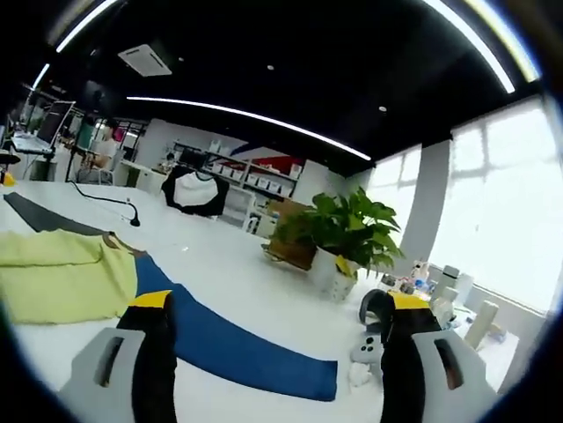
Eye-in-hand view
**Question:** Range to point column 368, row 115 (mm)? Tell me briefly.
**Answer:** The distance between the lens and point column 368, row 115 is 2359 millimeters.

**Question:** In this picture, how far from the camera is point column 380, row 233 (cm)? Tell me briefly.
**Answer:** Point column 380, row 233 has a depth from the camera of 47.5 centimeters.

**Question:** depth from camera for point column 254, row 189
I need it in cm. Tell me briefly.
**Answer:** In this image, the depth of point column 254, row 189 is roughly 505.8 centimeters.

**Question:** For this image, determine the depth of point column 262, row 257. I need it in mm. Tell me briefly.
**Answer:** In this image, the depth of point column 262, row 257 is roughly 719 millimeters.

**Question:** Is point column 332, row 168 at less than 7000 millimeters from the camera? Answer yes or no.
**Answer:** Yes.

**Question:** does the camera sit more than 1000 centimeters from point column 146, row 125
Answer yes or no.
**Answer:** No.

